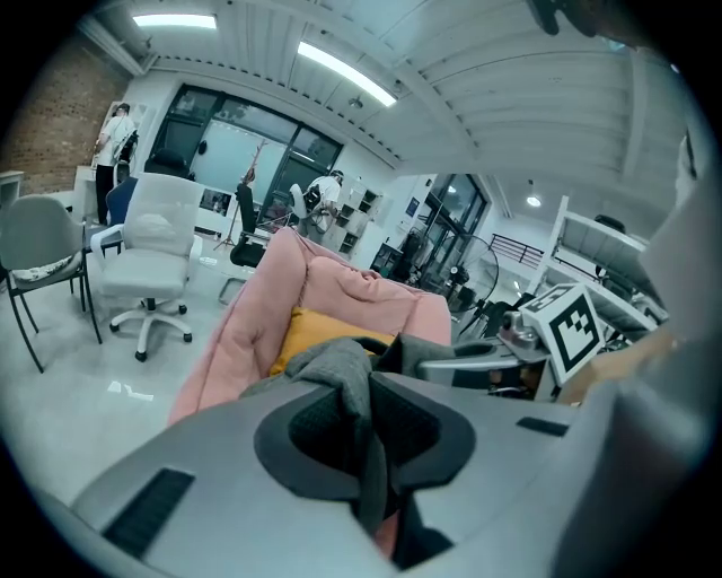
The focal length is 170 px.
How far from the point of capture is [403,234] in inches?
169.66

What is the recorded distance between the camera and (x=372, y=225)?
3.294 m

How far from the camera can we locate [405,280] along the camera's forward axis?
4678 millimetres

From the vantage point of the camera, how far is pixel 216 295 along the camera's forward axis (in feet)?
4.439

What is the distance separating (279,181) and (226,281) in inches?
95.36

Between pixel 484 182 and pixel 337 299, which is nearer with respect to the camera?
pixel 337 299

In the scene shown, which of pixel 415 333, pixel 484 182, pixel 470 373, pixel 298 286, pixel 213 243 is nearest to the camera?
pixel 470 373

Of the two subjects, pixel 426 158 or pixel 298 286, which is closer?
pixel 298 286

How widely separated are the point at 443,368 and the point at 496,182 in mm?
7454

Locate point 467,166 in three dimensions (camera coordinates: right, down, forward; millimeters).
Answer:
(1688, -1928, 2082)

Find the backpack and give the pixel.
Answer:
[339, 373]

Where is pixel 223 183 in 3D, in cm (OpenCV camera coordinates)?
(-259.2, -200.3, 241.5)

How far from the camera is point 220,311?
48.29 inches

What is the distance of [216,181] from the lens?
231.7 cm

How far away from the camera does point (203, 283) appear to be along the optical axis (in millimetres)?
1385

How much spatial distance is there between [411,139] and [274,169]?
2611 millimetres

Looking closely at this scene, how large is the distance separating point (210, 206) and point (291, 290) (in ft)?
12.377

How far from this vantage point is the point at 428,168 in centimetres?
276.1
